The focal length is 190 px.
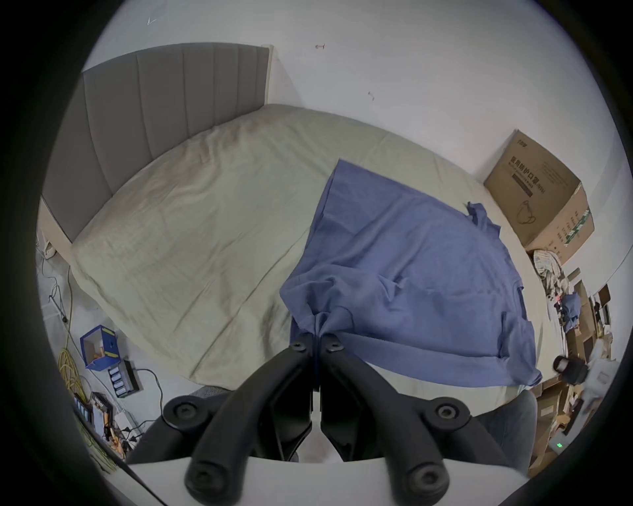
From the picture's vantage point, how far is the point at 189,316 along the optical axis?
179 millimetres

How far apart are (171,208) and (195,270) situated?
0.15 meters

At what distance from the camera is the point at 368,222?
0.32m

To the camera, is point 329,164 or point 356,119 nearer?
point 329,164

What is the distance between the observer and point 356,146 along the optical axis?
558mm

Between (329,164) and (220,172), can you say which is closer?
(220,172)

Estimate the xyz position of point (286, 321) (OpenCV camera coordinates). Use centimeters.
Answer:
(-3.4, 7.7, 20.4)

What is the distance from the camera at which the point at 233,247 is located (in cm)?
24.5

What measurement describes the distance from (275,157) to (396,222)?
12.34 inches

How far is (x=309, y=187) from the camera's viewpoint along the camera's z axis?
14.05 inches

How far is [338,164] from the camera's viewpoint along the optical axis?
0.44 metres

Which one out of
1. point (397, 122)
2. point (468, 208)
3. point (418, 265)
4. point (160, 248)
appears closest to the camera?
point (160, 248)

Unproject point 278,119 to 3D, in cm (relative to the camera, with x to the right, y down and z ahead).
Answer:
(-15.8, -55.5, 63.2)

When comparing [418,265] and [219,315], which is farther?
[418,265]

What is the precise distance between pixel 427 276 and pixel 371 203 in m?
0.18

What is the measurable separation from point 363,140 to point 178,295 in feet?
2.42

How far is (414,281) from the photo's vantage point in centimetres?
25.4

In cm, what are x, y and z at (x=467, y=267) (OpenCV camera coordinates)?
(30.1, 2.8, 29.7)

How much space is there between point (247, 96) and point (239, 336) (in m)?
0.97

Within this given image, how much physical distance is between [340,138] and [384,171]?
0.754ft

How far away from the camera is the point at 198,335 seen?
0.17m

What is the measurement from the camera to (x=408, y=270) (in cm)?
26.8

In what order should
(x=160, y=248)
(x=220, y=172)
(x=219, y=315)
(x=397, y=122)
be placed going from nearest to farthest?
(x=219, y=315) → (x=160, y=248) → (x=220, y=172) → (x=397, y=122)
